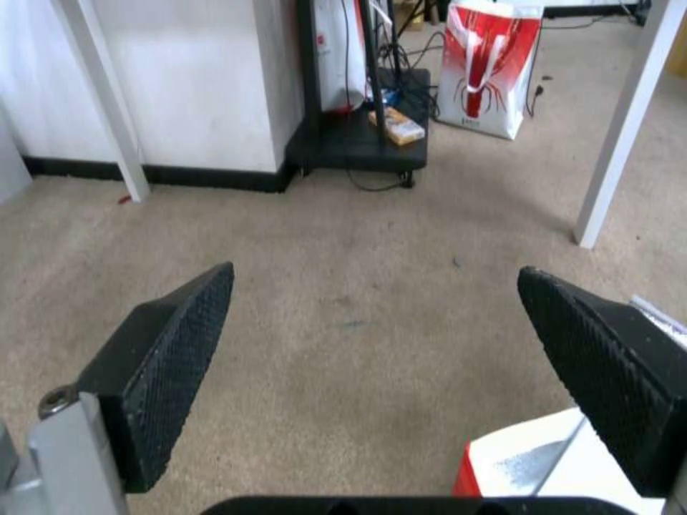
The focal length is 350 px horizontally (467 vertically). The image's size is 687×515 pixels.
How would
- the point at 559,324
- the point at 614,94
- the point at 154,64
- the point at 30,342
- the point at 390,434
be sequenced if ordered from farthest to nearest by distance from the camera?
the point at 614,94 > the point at 154,64 > the point at 30,342 > the point at 390,434 > the point at 559,324

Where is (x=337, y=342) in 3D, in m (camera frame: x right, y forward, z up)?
(-0.010, 0.651, -0.115)

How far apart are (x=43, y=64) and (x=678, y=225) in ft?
5.522

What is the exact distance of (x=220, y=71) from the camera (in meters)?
0.872

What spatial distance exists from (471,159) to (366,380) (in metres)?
0.718

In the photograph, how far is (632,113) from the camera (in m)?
0.639

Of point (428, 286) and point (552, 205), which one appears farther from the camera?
point (552, 205)

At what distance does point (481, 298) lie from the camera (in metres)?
0.703

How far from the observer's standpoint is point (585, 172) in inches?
39.79

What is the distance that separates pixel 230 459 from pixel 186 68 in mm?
738

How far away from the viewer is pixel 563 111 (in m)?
1.302

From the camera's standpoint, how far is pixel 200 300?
3.62 inches

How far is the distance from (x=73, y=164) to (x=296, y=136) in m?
0.733

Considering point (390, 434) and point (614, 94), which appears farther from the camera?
point (614, 94)

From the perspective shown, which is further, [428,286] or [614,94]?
[614,94]

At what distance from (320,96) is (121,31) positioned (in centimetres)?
51.8

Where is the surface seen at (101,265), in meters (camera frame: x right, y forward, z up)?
(-0.585, 0.837, -0.010)

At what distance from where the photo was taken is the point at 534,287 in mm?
109

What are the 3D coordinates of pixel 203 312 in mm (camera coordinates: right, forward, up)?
(-38, 94, -11)

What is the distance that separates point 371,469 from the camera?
0.489 m

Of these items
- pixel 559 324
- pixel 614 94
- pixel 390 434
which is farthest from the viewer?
pixel 614 94

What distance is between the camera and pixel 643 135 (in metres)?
1.134

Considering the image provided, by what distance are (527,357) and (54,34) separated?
1276 mm
